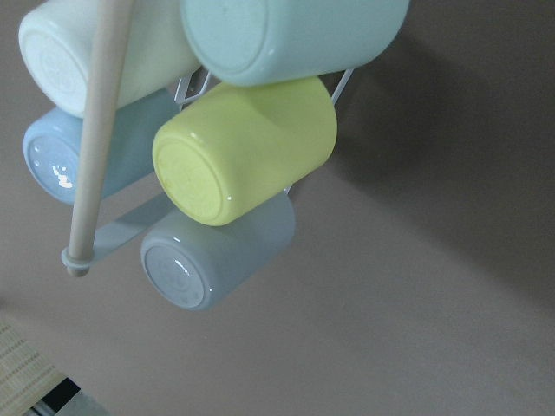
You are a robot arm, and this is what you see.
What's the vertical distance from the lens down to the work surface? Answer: Roughly 296mm
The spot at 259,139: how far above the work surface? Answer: Roughly 147mm
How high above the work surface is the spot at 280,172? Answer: Roughly 143mm
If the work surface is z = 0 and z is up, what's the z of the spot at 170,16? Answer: Roughly 138mm
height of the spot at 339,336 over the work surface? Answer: Roughly 0mm
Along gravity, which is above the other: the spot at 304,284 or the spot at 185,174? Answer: The spot at 185,174
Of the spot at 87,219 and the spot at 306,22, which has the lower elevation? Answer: The spot at 306,22
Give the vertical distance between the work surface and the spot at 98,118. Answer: Roughly 181mm
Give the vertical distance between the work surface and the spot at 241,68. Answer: Roughly 157mm
